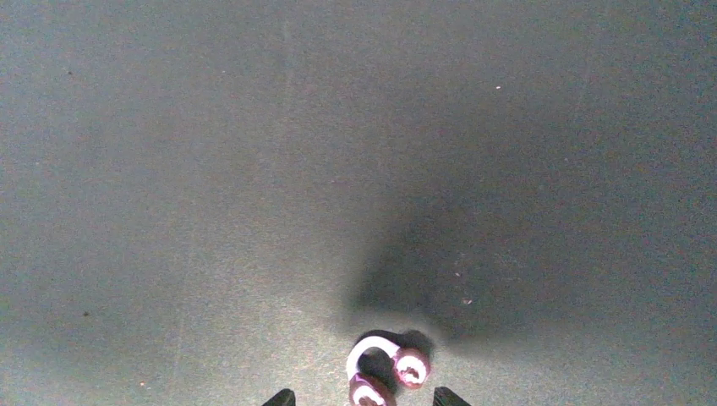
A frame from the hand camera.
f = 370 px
> Determine the distance from the small curled purple-and-white earbud at 412,369 to the black table mat at 254,169. I need it in millimeters. No need to be exact. Tell me briefly.
approx 92 millimetres
> I need to know which of the surface at 571,74 and the black table mat at 254,169 is farther from the camera. Answer in a sentence.
The black table mat at 254,169 is farther.
> Tell me the distance from the viewpoint to the small curled purple-and-white earbud at 412,369. I need it in millimeters. No need to be exact. Tell me briefly.
Somewhere near 125 millimetres.
> Which has the lower depth value, the surface at 562,348 or the surface at 172,95? Tell me briefly.
The surface at 562,348, I think.
